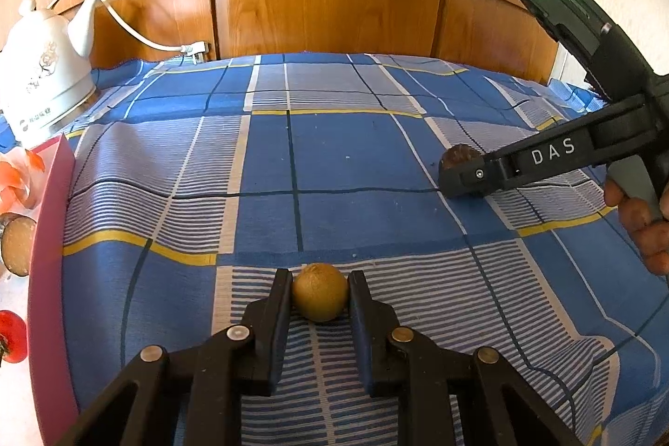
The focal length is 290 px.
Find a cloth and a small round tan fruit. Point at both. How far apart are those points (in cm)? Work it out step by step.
Cloth: at (217, 175), depth ≈ 18.0 cm
Small round tan fruit: at (318, 288), depth ≈ 10.5 cm
Gap in the image plane ≈ 8.3 cm
Depth gap = 18.0 − 10.5 = 7.5 cm
Distance = √(gap in the image plane² + depth gap²) = √(8.3² + 7.5²) = 11.2 cm
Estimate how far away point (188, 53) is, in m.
0.371
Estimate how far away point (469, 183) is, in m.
0.152
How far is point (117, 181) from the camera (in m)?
0.150
